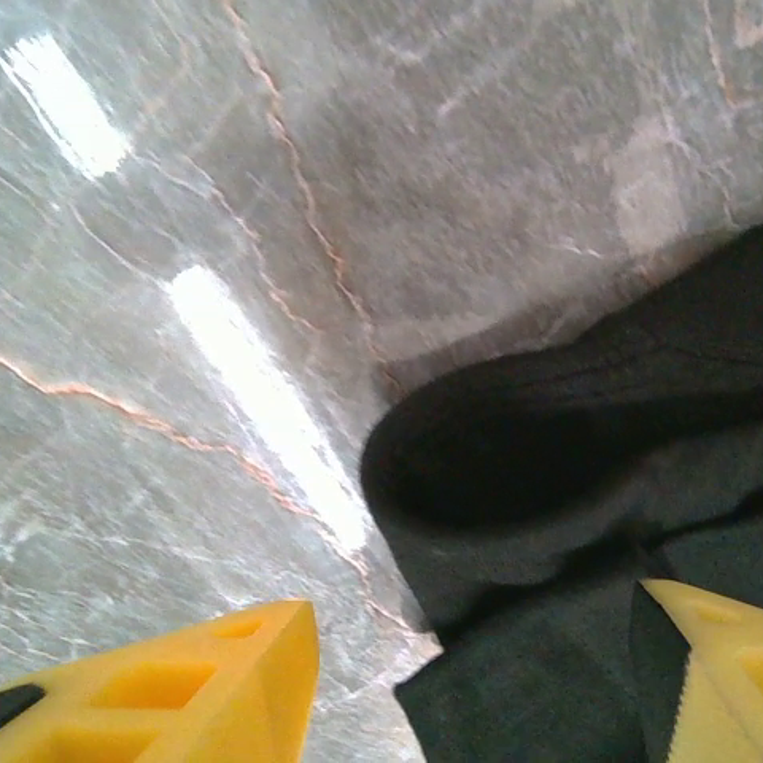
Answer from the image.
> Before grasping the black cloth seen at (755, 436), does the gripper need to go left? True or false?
false
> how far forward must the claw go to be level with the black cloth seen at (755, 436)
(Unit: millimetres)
About 32 millimetres, forward only.
